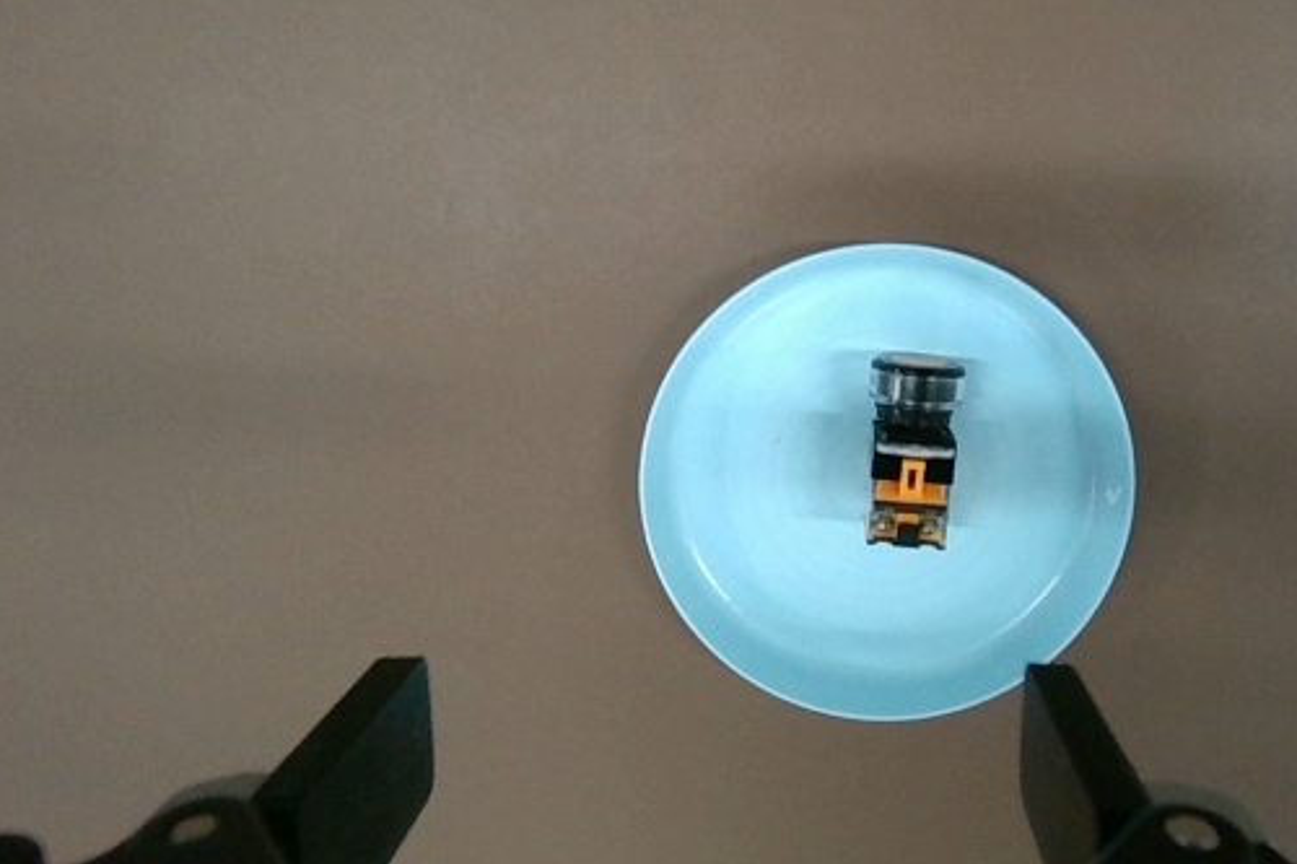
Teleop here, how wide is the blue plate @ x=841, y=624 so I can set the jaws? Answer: ~18.5 centimeters
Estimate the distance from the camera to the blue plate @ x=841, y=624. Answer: ~39.9 centimeters
